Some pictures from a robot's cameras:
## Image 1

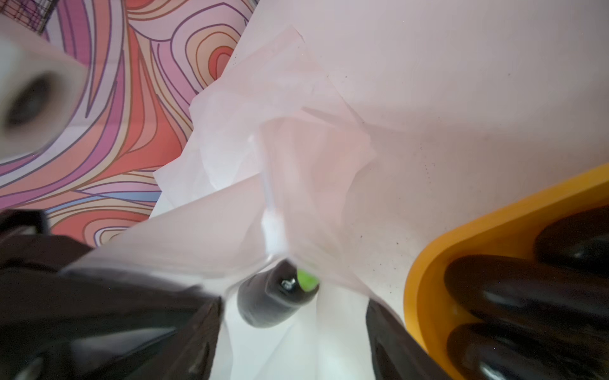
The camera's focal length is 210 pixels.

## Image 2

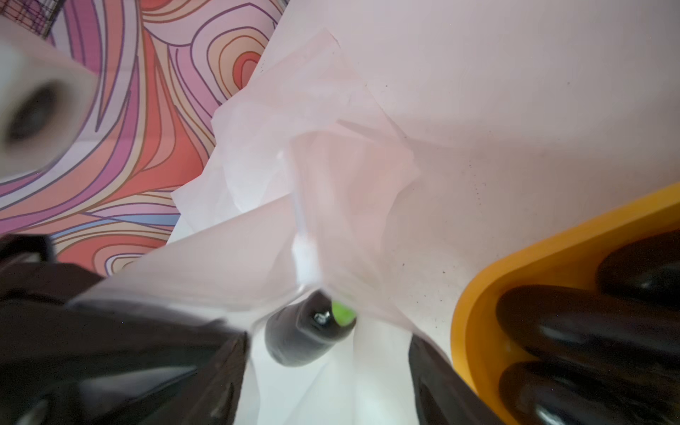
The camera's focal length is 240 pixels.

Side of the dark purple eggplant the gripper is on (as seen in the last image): left
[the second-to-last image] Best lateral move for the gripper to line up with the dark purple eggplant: right.
